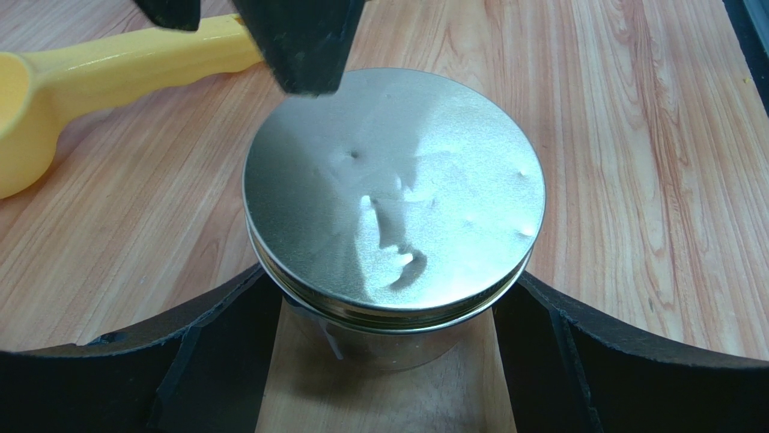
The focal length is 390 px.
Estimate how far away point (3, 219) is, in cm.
16.9
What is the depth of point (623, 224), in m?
0.178
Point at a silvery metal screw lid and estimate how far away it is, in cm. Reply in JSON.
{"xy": [393, 181], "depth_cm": 10.1}
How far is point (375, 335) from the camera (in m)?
0.098
